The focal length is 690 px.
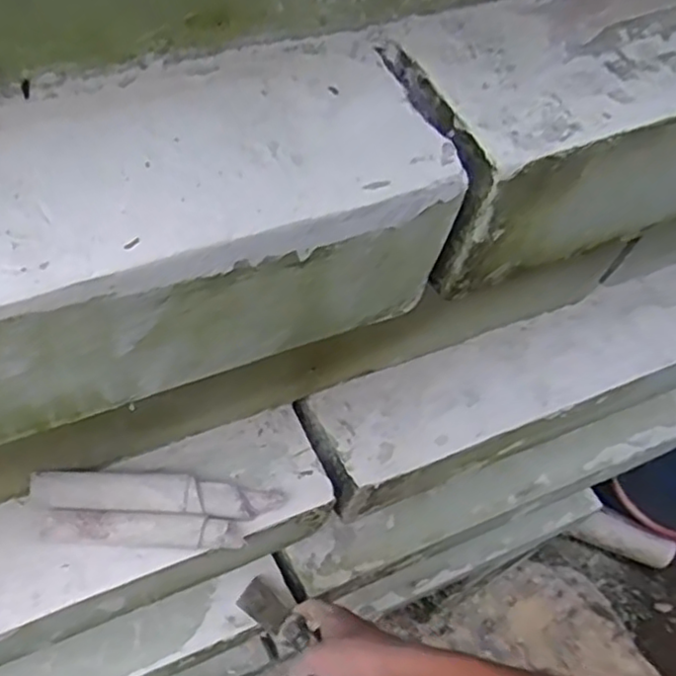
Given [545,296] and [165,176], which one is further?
[545,296]

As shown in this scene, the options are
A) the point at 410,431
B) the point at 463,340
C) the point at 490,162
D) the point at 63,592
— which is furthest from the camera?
the point at 463,340

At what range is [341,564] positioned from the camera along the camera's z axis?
2.407 ft

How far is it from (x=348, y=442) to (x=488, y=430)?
0.370 ft

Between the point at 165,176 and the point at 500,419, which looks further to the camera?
the point at 500,419

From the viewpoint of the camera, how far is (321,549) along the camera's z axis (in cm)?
74.0

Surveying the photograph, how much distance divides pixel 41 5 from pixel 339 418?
1.133 feet

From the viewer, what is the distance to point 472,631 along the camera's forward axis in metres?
1.478

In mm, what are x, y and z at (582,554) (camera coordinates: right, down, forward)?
(587, 534, 1646)

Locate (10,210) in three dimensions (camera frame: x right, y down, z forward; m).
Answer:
(-0.106, -0.039, 0.224)

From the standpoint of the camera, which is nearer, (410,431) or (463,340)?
(410,431)

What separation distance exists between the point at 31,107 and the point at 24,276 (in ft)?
0.250

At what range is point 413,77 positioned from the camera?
0.308 meters

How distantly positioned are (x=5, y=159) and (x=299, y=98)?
0.359 ft

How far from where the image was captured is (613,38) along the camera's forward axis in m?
0.333

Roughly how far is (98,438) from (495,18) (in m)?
0.316

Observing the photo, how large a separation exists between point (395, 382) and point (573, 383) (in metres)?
0.145

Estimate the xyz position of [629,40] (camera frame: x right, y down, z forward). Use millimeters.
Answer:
(121, -121, 334)

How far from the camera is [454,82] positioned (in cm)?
29.9

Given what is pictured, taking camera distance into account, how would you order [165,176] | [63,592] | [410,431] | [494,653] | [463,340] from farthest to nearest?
[494,653]
[463,340]
[410,431]
[63,592]
[165,176]

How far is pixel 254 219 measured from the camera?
239 millimetres

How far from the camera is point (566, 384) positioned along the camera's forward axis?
0.572 meters

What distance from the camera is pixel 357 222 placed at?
0.845ft
